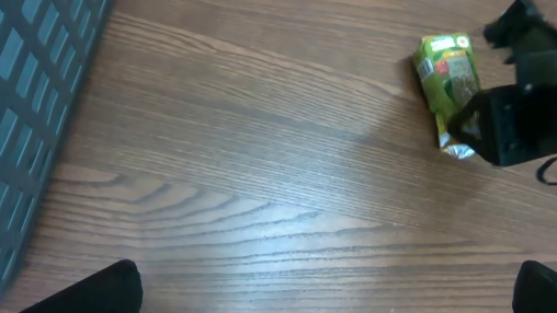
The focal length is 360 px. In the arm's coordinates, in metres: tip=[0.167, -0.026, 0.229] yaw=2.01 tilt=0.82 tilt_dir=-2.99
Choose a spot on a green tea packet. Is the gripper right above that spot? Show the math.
Green tea packet: at (451, 76)
Where the gripper would land: (240, 274)
Error right in the picture ≈ 0.201 m
Error up in the picture ≈ 0.205 m
Picture right, in the arm's axes = (cos(yaw), sin(yaw)) = (cos(2.01), sin(2.01)) = (-0.425, 0.905)
Picture up, in the arm's axes = (-sin(yaw), cos(yaw)) = (-0.905, -0.425)
Move = error right * picture right + error up * picture up = 0.201 * (-0.425, 0.905) + 0.205 * (-0.905, -0.425) = (-0.271, 0.095) m
Goal = tip + move = (0.167, -0.026) + (-0.271, 0.095) = (-0.104, 0.069) m
Length of the move = sqrt((-0.271)^2 + 0.095^2) = 0.287 m
Lined up (within 0.02 m)? 0.287 >= 0.02, so no
